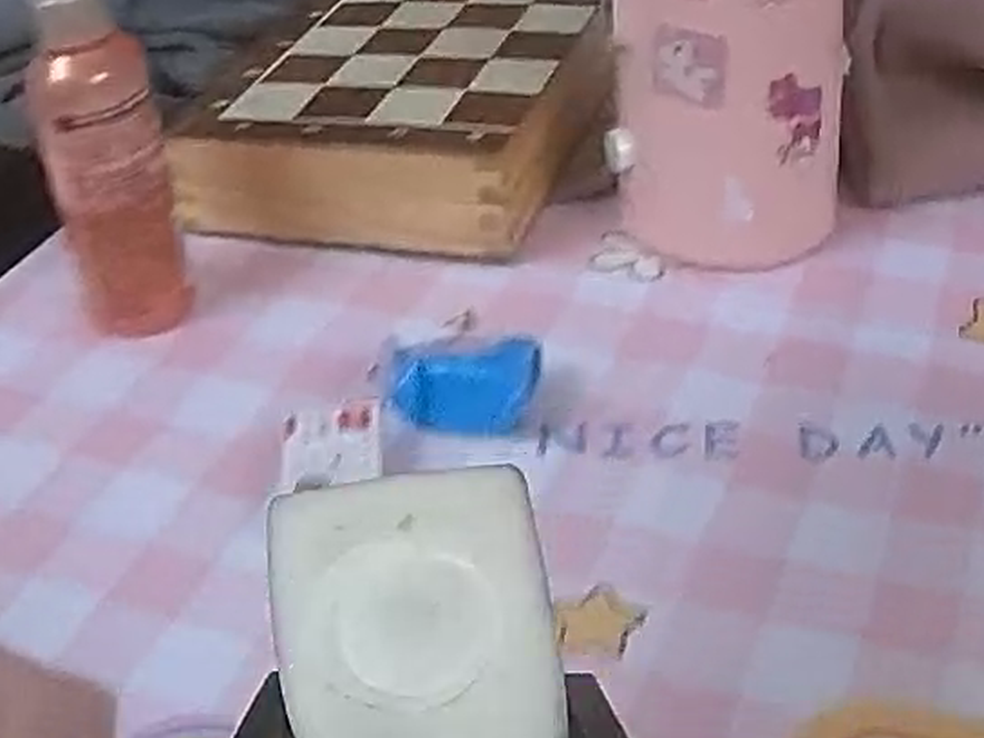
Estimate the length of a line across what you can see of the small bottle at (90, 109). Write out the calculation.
True size ≈ 4.4 cm
Edge pixels: (33, 124), (154, 93)
Apparent size = √((154 - 33)² + (124 - 93)²) = 125 px
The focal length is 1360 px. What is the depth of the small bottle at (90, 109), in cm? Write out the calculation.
Distance = focal length · true size / apparent size = 1360 · 4.4 / 125 = 47.9 cm
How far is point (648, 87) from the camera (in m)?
0.47
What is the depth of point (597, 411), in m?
0.45
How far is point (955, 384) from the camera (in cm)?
43.9
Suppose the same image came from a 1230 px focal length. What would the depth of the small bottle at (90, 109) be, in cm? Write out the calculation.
Distance = focal length · true size / apparent size = 1230 · 4.4 / 125 = 43.3 cm
